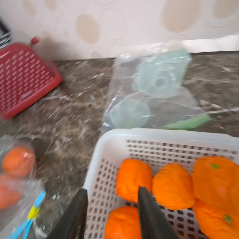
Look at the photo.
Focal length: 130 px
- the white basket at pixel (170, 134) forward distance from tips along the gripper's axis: 120 mm
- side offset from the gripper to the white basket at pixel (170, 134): right: 91 mm
